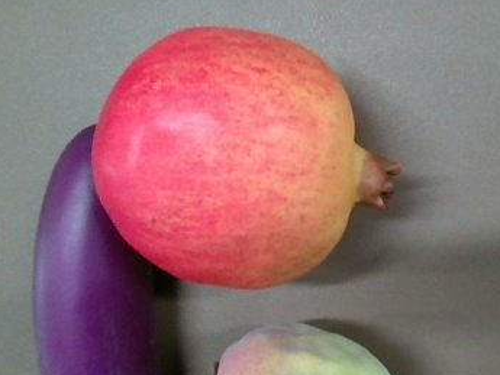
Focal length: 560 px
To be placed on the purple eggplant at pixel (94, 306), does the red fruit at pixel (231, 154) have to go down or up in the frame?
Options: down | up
down
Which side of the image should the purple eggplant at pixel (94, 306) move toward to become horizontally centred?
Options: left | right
right
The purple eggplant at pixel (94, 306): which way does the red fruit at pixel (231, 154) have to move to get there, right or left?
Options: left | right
left
